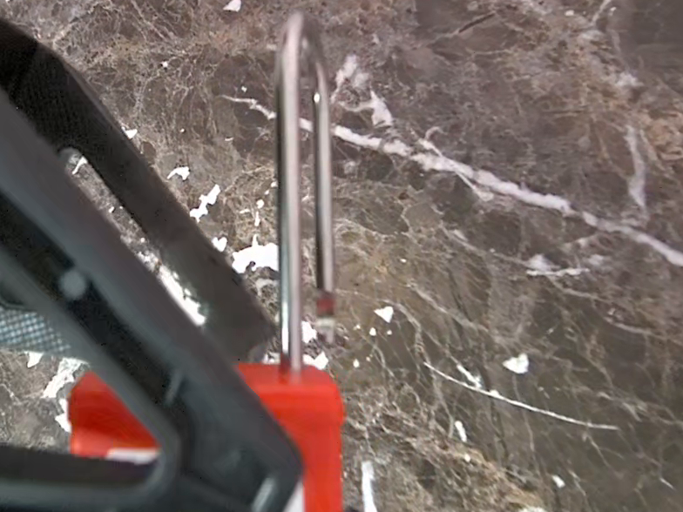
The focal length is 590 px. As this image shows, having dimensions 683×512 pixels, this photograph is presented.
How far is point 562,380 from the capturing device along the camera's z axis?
251 millimetres

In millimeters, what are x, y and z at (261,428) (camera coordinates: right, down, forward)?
(-9, 17, 63)

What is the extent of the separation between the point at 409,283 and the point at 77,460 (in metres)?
0.22

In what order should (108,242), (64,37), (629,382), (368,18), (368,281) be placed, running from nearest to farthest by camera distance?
(108,242)
(629,382)
(368,281)
(368,18)
(64,37)

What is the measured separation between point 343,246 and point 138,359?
0.730 feet

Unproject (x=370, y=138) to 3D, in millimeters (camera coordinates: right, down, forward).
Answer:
(11, -54, 293)

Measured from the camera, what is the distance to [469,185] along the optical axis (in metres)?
0.28

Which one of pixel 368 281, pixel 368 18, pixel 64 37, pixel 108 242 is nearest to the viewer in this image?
pixel 108 242

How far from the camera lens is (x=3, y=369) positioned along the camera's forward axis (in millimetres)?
294

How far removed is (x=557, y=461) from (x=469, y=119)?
0.14m

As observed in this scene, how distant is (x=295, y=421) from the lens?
0.08 m

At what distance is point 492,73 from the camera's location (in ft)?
0.95

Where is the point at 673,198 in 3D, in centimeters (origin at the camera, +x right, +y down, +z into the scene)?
(12.2, -2.2, 26.3)

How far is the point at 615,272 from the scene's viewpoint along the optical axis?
0.849 ft

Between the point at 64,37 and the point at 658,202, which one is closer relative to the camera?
the point at 658,202

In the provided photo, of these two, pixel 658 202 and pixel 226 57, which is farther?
pixel 226 57

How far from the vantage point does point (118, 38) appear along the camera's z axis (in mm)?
343

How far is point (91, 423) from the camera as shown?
7.6 centimetres

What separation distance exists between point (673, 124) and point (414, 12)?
0.393 ft

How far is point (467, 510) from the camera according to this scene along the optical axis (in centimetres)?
24.4

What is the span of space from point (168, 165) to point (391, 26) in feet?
0.44

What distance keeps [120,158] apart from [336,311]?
0.16 m

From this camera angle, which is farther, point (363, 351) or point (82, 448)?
point (363, 351)
